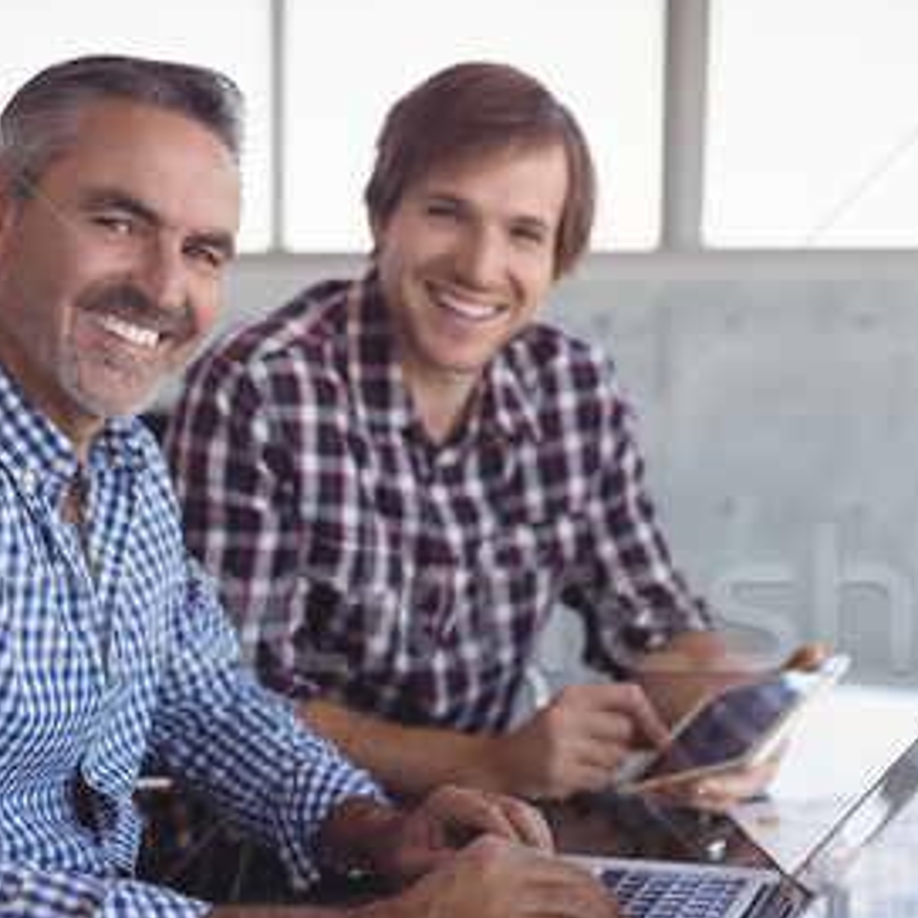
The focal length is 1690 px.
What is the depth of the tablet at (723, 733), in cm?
157.6
